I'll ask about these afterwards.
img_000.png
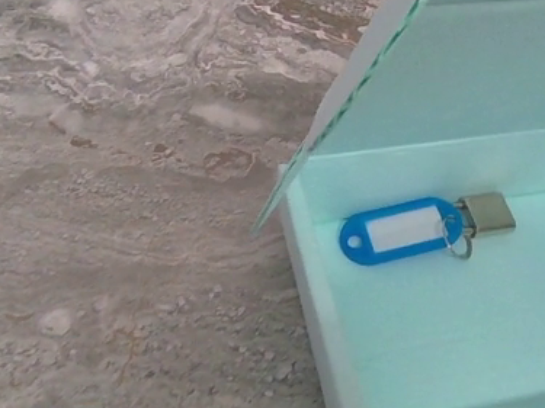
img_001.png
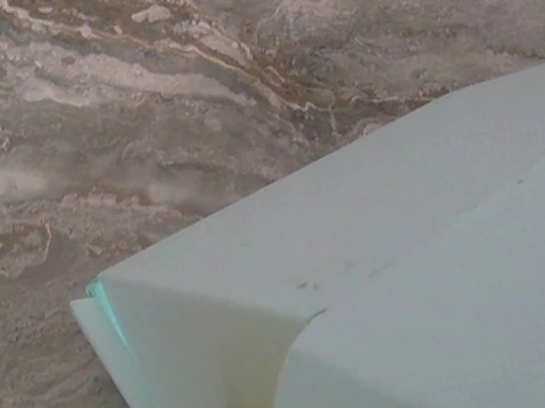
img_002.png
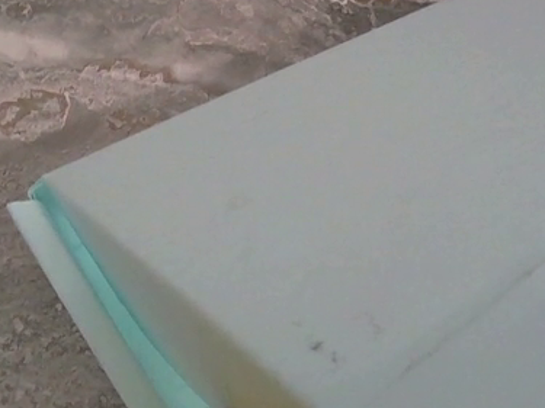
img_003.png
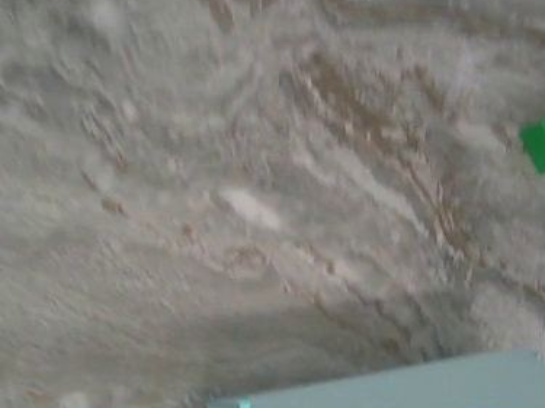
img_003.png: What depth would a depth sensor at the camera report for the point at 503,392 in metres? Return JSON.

{"estimate_m": 0.233}

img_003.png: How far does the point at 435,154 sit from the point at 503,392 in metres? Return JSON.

{"estimate_m": 0.141}

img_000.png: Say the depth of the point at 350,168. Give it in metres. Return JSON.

{"estimate_m": 0.204}

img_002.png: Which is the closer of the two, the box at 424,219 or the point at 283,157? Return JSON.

{"estimate": "box at 424,219"}

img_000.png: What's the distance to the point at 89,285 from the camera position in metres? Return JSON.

{"estimate_m": 0.212}

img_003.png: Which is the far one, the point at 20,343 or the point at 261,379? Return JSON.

{"estimate": "point at 261,379"}

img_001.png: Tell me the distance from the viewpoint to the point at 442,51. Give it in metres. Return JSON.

{"estimate_m": 0.282}

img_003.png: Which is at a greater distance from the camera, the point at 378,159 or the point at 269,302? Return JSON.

{"estimate": "point at 378,159"}

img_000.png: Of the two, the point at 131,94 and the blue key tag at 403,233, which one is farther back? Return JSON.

{"estimate": "point at 131,94"}

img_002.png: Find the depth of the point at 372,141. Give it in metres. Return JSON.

{"estimate_m": 0.111}

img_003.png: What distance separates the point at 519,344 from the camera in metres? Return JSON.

{"estimate_m": 0.316}

